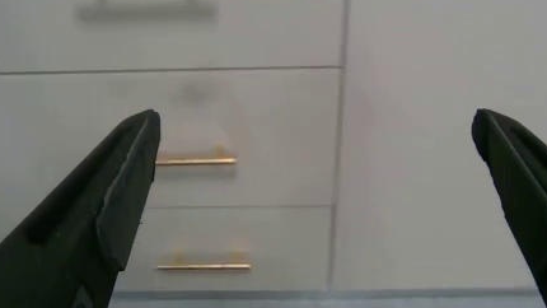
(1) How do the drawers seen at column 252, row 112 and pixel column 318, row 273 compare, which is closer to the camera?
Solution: The drawers seen at column 252, row 112, I think.
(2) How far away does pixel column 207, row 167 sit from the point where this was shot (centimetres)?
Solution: The camera is 57.7 centimetres from pixel column 207, row 167.
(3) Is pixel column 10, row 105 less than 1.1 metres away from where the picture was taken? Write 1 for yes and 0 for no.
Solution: 1
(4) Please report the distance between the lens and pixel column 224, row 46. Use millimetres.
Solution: The camera is 459 millimetres from pixel column 224, row 46.
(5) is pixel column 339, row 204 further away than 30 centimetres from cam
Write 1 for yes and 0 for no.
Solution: 1
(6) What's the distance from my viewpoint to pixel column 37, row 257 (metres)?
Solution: Looks like 0.075 metres.
